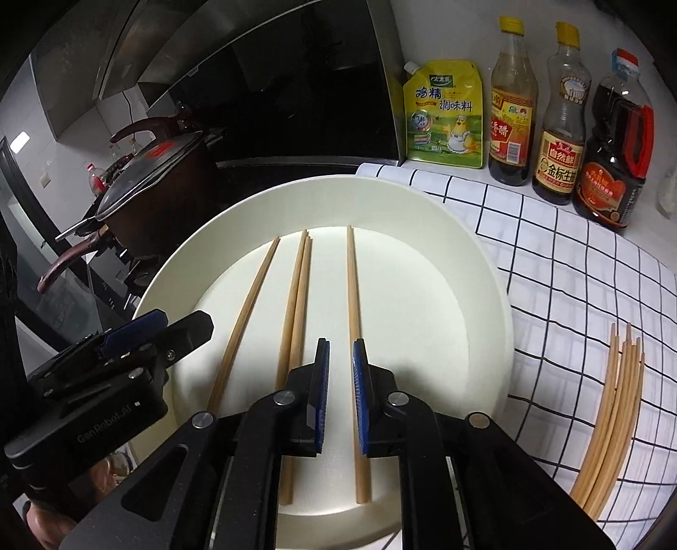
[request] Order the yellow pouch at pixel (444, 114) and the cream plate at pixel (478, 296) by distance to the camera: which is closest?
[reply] the cream plate
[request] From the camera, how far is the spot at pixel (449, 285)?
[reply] 192 mm
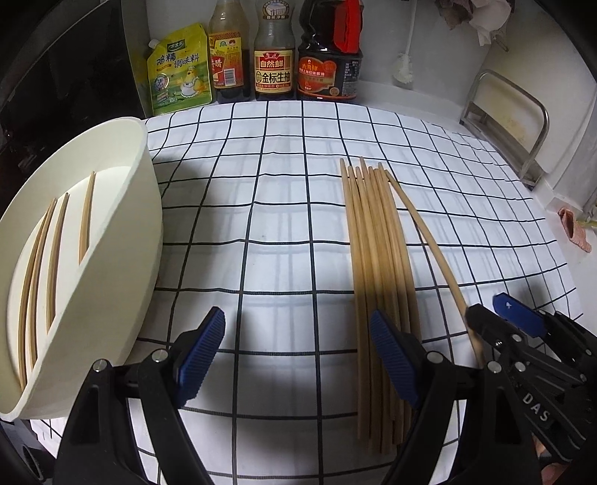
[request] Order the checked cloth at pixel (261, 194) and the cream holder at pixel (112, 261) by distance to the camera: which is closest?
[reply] the cream holder
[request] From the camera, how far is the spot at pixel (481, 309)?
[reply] 116 mm
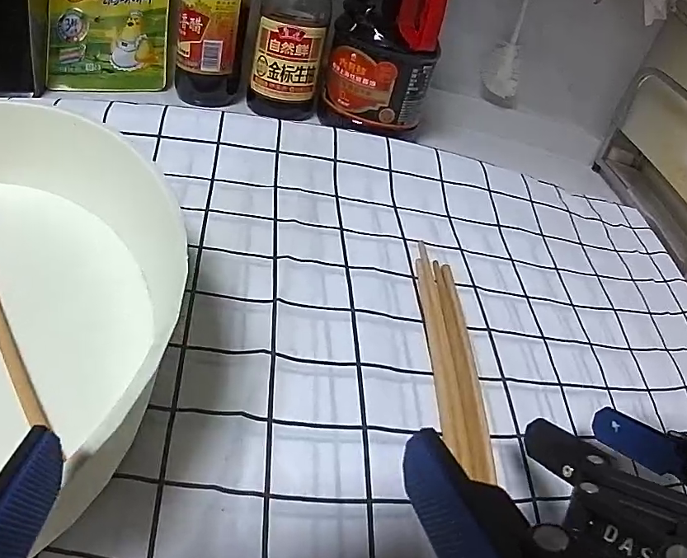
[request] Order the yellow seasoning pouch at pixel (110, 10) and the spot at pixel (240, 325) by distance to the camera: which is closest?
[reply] the spot at pixel (240, 325)
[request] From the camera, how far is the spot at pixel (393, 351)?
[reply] 285 mm
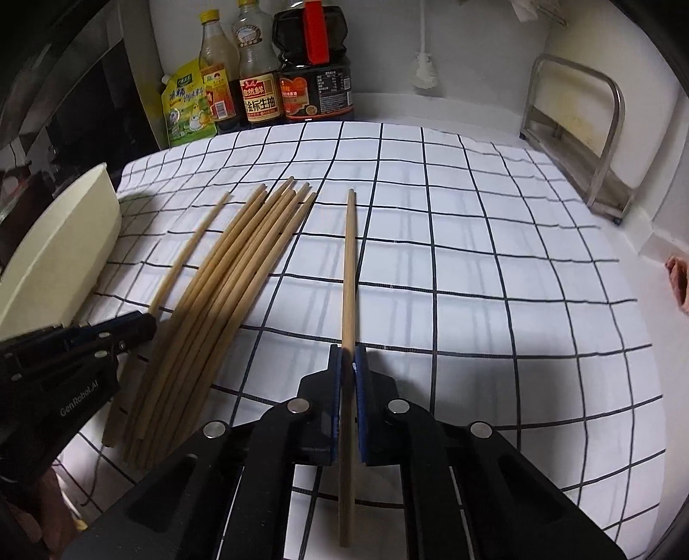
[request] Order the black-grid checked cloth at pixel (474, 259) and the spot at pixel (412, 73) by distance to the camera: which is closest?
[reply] the black-grid checked cloth at pixel (474, 259)
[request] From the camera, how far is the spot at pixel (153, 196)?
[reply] 263 mm
